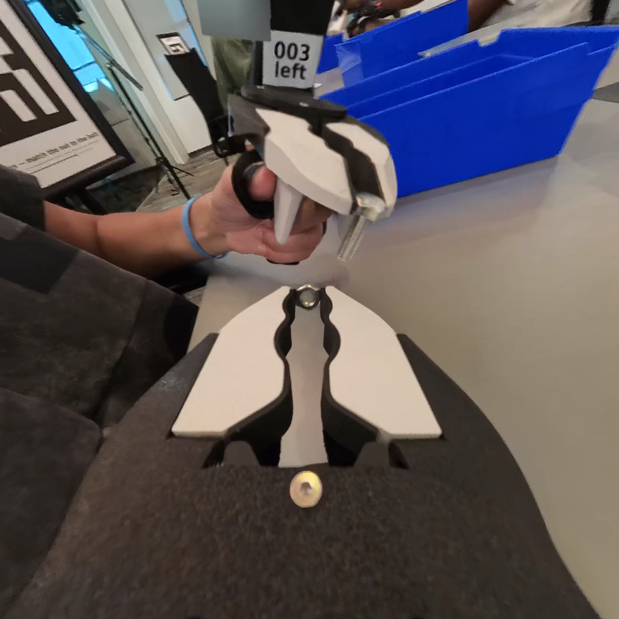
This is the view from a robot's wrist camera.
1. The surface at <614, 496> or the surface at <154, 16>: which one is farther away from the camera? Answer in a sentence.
When the surface at <614, 496> and the surface at <154, 16> are compared by camera distance, the farther is the surface at <154, 16>.
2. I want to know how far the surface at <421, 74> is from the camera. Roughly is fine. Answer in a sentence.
The surface at <421, 74> is at a depth of 39 centimeters.
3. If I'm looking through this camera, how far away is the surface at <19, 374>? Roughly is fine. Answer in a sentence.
Seen from the camera, the surface at <19, 374> lies at a depth of 18 centimeters.
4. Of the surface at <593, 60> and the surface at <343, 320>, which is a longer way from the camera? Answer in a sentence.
For the surface at <593, 60> versus the surface at <343, 320>, the deeper object is the surface at <593, 60>.
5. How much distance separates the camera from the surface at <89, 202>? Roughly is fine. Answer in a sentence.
From where the picture was taken, the surface at <89, 202> is about 52 centimeters away.
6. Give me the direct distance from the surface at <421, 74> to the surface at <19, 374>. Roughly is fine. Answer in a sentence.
From the surface at <421, 74> to the surface at <19, 374> it is 58 centimeters.
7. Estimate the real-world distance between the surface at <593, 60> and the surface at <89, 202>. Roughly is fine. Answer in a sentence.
The surface at <593, 60> and the surface at <89, 202> are 76 centimeters apart.
